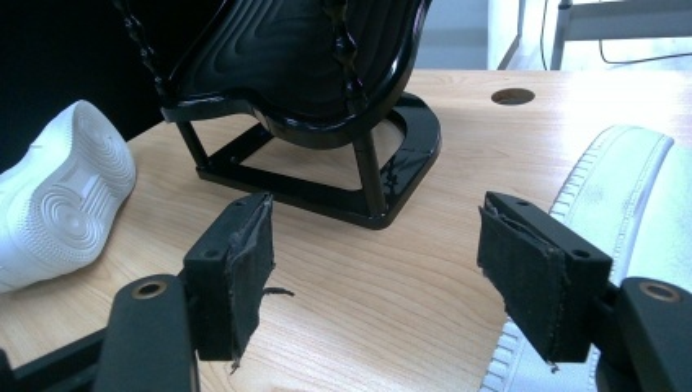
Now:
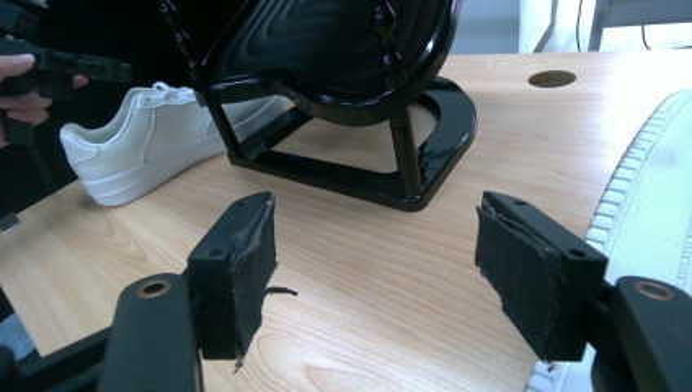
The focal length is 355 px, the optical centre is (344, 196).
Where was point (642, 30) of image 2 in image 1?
[599, 44]
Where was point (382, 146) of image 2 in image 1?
[351, 161]
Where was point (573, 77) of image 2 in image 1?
[532, 95]
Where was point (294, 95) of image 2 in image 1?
[260, 116]
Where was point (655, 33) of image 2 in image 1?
[611, 48]
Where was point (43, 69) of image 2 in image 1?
out of view
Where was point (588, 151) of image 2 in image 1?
[543, 168]
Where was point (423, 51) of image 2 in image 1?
[384, 77]
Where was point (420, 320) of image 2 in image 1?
[383, 339]
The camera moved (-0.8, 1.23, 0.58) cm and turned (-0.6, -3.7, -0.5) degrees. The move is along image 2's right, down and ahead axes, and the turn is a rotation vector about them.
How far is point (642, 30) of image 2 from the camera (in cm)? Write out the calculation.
In image 1: (599, 44)
Lens distortion: small
Without the rotation = (599, 44) rotated by (0.6, 3.7, 0.5) degrees = (638, 34)
Disparity in x = 638 - 642 = -4 px, too small to triangulate
Depth by eye ~ 163.1 cm
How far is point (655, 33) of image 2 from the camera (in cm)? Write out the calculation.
In image 1: (611, 48)
Lens distortion: small
Without the rotation = (611, 48) rotated by (0.6, 3.7, 0.5) degrees = (652, 38)
Disparity in y = 38 - 33 = 5 px, too small to triangulate
Depth by eye ~ 165.4 cm
